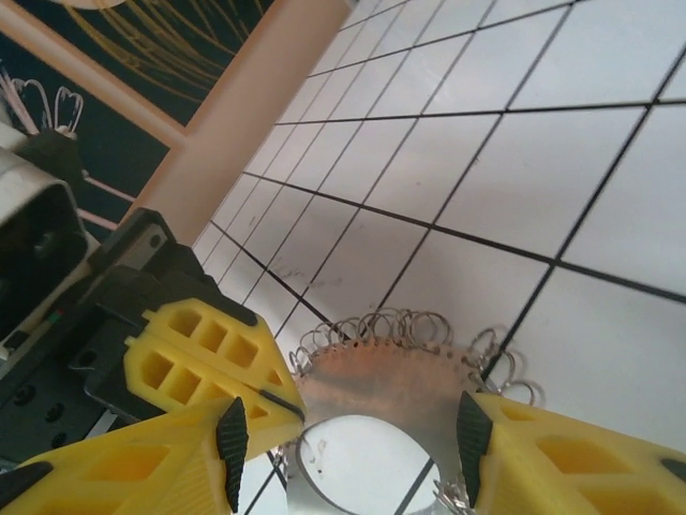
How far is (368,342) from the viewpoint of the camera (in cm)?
28.3

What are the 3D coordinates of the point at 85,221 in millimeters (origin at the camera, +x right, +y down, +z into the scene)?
(-420, -66, 684)

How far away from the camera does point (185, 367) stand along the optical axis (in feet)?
0.47

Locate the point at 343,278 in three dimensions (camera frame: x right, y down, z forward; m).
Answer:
(0.001, 0.014, 0.349)

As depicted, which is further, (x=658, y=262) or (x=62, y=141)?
(x=658, y=262)

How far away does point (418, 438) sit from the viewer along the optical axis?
223mm

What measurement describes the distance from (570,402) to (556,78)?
0.713 ft

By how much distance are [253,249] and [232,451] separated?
446 mm

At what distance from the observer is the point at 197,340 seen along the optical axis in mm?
150

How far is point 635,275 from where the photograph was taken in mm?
186

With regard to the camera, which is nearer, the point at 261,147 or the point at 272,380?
the point at 272,380

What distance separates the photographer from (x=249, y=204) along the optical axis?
0.62 meters

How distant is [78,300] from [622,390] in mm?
215

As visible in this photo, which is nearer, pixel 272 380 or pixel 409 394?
pixel 272 380

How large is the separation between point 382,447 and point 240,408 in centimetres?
16.9

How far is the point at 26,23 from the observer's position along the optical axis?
596 mm

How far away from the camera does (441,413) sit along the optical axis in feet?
0.72

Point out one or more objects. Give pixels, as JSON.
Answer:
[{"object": "dozen overlapping keyrings", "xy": [399, 322]}]
